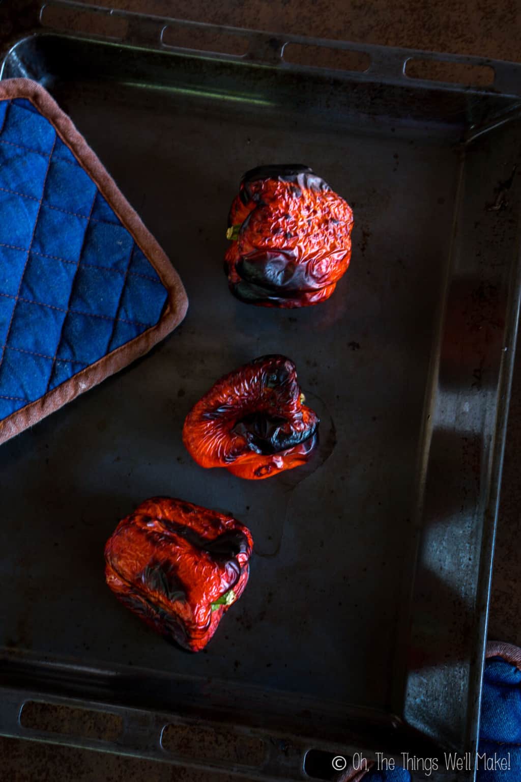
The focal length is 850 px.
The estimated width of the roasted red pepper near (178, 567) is 0.080 meters.
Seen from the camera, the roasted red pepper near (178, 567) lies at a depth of 0.490 meters.
